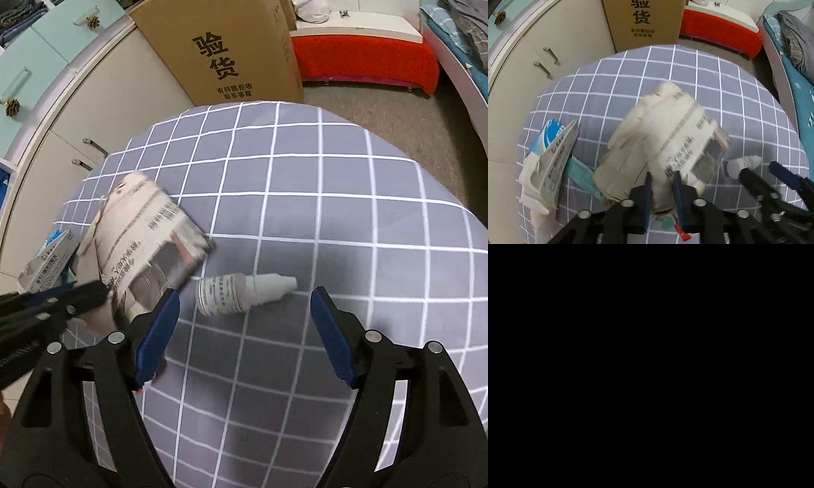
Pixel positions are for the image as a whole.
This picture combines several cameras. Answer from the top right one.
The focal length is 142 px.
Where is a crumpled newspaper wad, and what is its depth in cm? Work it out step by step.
Position in the image: (660, 134)
Endpoints: (619, 124), (704, 190)
Size in pixels = √((704 - 619)² + (190 - 124)²) = 108 px
True size ≈ 11.2 cm
Depth = focal length × true size / size in pixels = 142 × 11.2 / 108 = 14.7 cm
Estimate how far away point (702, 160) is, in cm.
14.3
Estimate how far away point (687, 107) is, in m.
0.148
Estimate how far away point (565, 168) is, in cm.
15.6
